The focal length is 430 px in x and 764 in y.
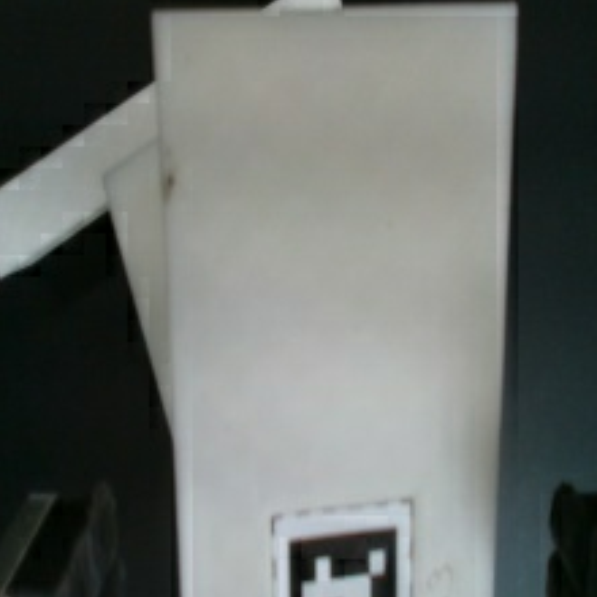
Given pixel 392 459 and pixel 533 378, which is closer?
pixel 392 459

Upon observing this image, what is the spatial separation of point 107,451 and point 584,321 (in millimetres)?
282

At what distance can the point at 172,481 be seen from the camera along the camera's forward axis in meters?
0.24

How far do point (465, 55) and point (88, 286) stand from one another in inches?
8.28

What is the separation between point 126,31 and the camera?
0.22 m

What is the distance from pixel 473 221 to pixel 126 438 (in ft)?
0.70

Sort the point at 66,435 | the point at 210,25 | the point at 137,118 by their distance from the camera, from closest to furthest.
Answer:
1. the point at 210,25
2. the point at 137,118
3. the point at 66,435

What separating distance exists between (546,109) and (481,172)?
0.21 metres

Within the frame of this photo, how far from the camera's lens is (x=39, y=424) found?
232 mm

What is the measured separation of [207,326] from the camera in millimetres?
70

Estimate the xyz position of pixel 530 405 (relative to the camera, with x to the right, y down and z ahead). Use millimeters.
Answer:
(142, 37, 261)

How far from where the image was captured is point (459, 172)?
7.1 centimetres

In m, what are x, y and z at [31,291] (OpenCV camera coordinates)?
(-0.138, -0.002, 0.225)

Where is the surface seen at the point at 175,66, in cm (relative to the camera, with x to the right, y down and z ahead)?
(-1.9, -2.0, 6.5)

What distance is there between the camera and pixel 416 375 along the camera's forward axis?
7.5 centimetres

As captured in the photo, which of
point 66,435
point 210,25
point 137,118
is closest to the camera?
point 210,25

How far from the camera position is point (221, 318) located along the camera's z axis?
0.07m

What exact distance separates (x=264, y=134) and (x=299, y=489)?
0.04 meters

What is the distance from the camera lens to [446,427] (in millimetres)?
76

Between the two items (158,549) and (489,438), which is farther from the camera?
(158,549)

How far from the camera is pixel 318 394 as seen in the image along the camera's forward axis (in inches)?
2.89

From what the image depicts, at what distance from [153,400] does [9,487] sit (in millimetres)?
80
